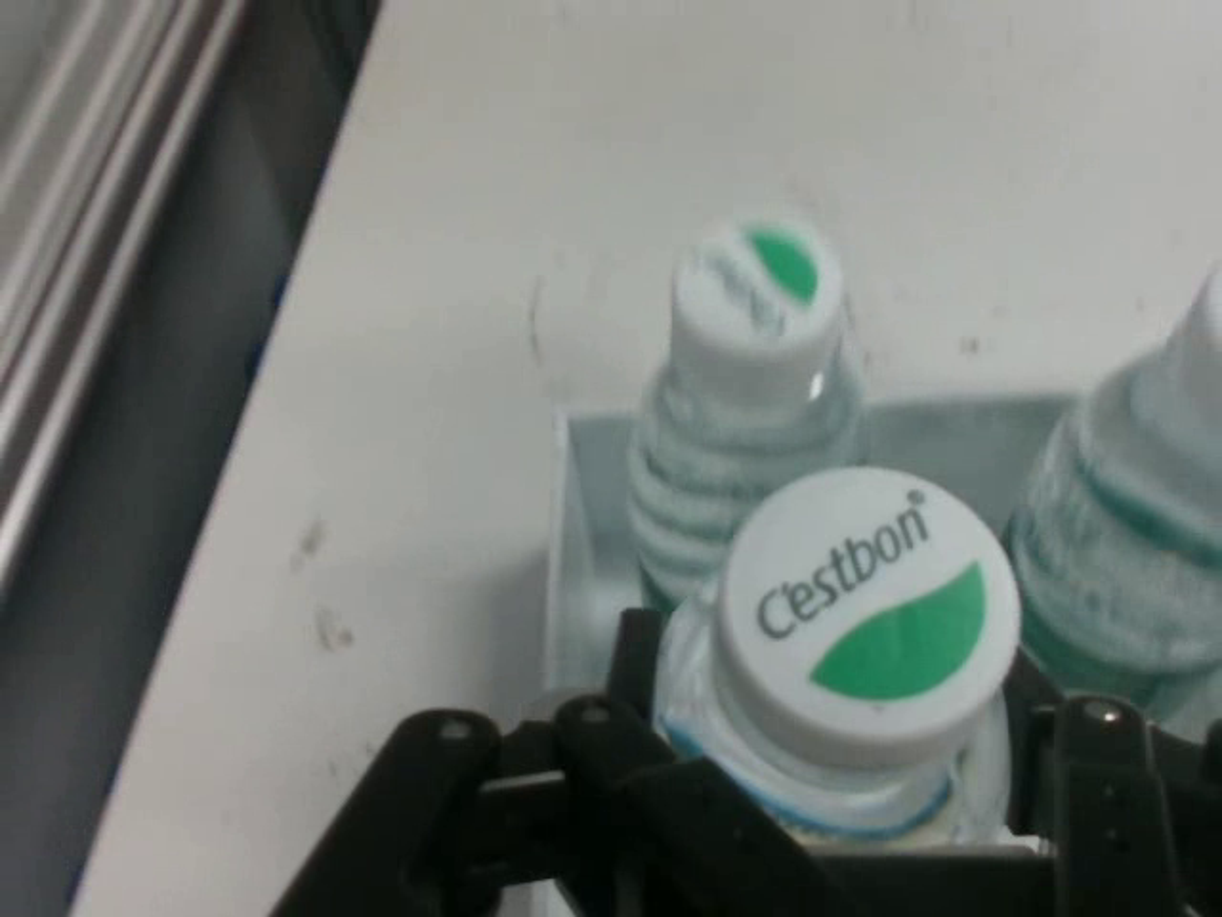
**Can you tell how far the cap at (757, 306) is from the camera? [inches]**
9.2 inches.

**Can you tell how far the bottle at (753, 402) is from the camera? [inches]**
9.8 inches.

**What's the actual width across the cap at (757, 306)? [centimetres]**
3.5 centimetres.

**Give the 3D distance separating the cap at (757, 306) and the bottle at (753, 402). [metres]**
0.025 metres.

